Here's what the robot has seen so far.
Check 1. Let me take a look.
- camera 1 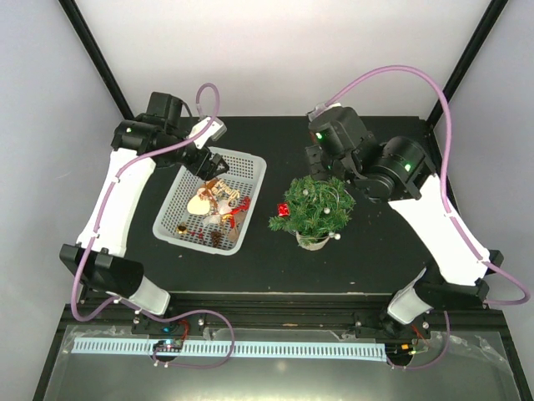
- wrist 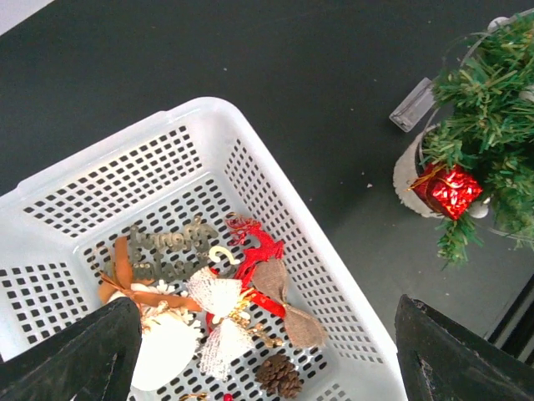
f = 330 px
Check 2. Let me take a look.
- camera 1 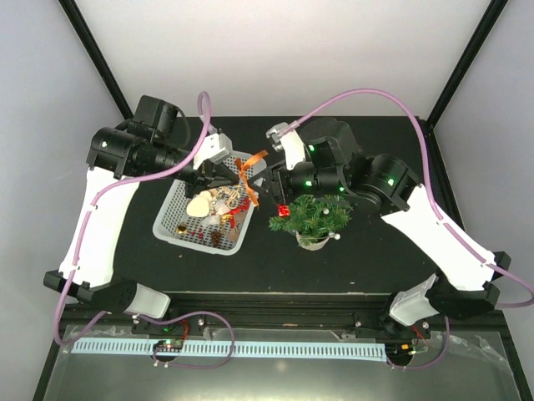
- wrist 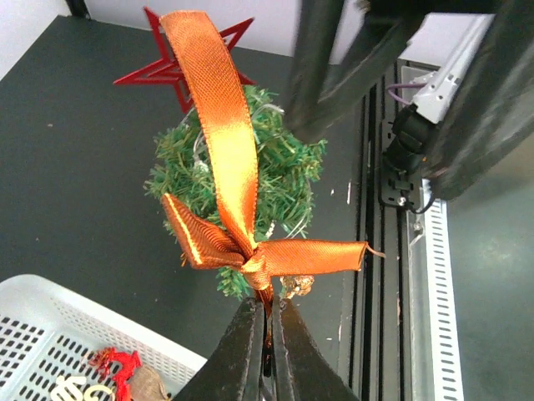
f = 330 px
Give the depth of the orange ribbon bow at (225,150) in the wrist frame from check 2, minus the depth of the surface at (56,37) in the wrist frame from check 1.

-35.0 cm.

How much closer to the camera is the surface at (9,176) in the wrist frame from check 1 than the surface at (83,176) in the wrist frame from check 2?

16.4 cm.

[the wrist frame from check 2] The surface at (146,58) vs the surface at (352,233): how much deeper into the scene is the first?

15.9 cm.

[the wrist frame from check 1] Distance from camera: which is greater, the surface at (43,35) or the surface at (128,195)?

The surface at (43,35).

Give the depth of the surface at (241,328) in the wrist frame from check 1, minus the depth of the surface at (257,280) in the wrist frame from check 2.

25.9 cm.

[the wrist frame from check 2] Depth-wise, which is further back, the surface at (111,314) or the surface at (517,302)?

The surface at (517,302).

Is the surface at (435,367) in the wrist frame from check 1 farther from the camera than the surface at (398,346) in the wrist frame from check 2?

No.

